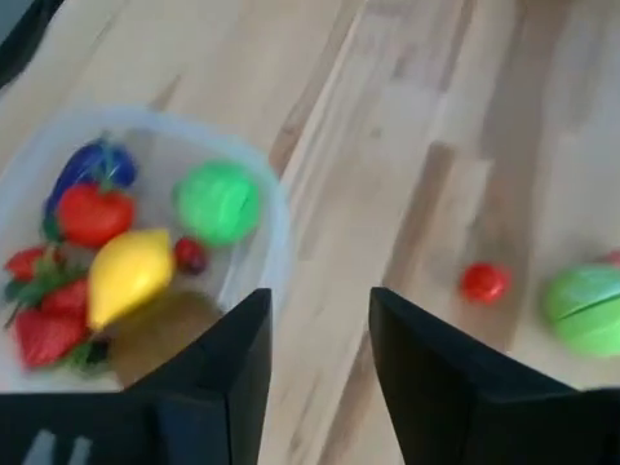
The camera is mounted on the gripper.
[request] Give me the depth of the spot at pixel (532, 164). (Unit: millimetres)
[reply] 311 mm
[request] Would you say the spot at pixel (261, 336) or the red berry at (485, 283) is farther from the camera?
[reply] the red berry at (485, 283)
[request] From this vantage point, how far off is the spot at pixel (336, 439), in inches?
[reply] 9.6 in
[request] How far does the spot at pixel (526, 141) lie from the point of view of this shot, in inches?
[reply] 12.5 in
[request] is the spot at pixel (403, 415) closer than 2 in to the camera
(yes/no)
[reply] no
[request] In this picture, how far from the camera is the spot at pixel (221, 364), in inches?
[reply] 2.6 in
